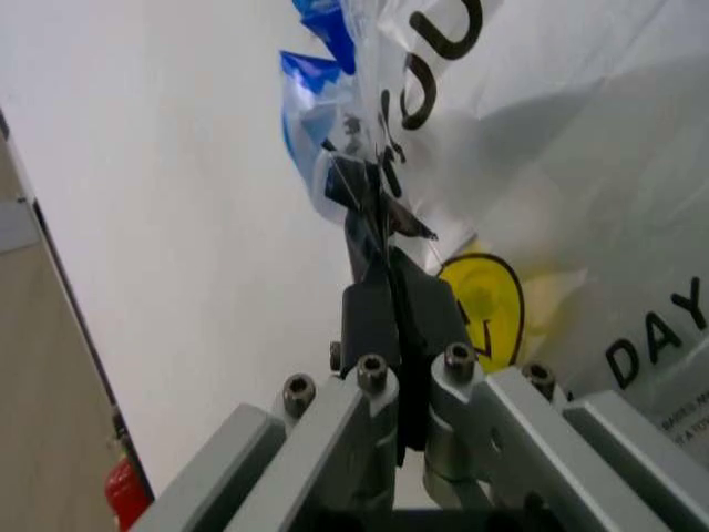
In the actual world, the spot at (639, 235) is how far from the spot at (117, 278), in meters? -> 0.752 m.
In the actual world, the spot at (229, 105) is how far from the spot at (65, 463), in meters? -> 1.773 m.
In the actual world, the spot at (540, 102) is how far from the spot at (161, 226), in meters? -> 0.529 m.
